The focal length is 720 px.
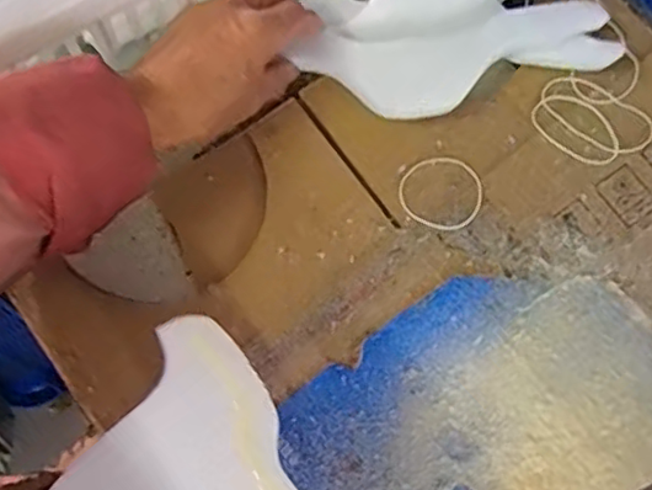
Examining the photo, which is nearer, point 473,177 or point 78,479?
point 78,479

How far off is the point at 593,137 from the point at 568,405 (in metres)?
0.194

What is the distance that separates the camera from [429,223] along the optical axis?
506mm

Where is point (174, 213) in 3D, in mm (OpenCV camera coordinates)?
(-108, -21, 511)

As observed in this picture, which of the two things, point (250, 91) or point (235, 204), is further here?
point (235, 204)

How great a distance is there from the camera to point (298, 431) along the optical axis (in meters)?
0.457

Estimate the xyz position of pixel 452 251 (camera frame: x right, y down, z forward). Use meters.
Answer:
(0.086, 0.006, 0.500)

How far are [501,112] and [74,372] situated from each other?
34.8 cm

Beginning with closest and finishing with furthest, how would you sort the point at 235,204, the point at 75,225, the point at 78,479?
the point at 78,479, the point at 75,225, the point at 235,204

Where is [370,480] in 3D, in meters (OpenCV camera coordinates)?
(0.029, 0.151, 0.451)

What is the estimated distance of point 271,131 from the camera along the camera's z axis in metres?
0.523

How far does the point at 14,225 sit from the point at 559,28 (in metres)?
0.380

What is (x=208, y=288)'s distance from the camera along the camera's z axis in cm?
48.0

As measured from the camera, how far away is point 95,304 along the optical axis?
465 mm

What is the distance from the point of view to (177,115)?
425 millimetres

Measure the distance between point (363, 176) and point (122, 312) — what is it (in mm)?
191

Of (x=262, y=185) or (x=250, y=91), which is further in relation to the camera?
(x=262, y=185)

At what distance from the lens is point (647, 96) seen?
1.781ft

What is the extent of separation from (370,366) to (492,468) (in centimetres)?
10.0

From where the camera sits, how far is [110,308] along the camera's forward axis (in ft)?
1.533

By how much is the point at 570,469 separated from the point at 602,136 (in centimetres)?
23.6

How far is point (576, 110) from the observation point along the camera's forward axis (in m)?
0.537

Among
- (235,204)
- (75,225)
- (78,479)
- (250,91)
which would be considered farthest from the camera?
(235,204)
